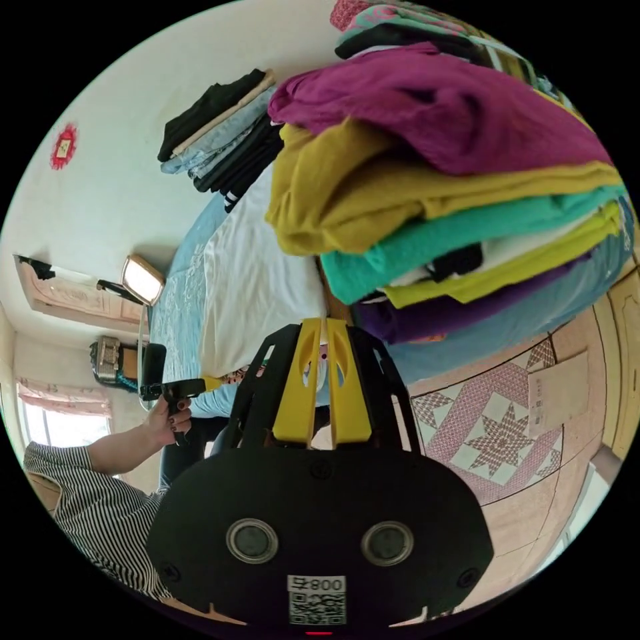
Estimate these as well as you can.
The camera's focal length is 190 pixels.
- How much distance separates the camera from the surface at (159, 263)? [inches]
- The depth is 51.4 in.
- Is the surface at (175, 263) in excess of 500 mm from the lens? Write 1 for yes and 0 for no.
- 1
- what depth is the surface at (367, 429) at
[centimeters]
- Roughly 6.2 cm.
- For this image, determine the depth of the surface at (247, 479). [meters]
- Somewhere near 0.041 m.
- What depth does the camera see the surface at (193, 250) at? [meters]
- Roughly 0.941 m from the viewpoint.
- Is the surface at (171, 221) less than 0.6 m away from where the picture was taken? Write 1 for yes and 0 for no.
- 0
